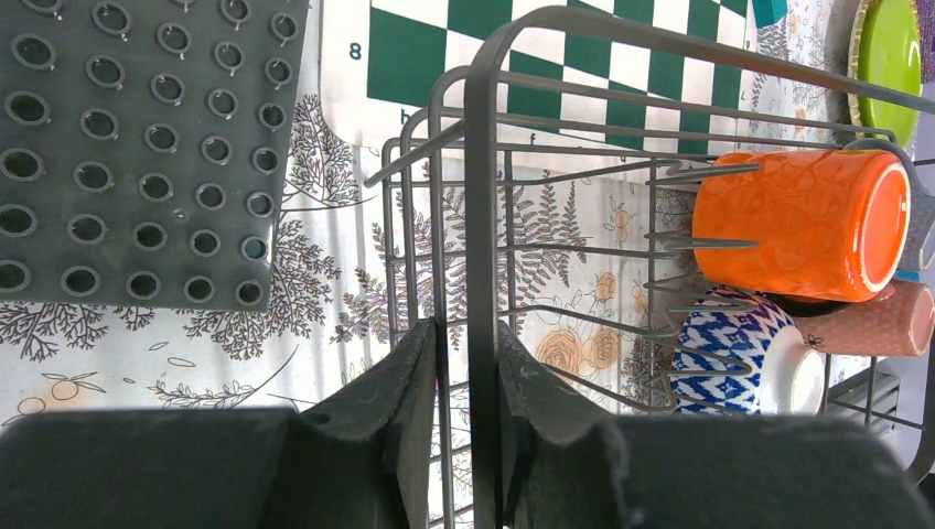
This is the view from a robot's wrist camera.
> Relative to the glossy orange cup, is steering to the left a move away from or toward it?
Away from
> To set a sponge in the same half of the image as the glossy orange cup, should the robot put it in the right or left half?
Right
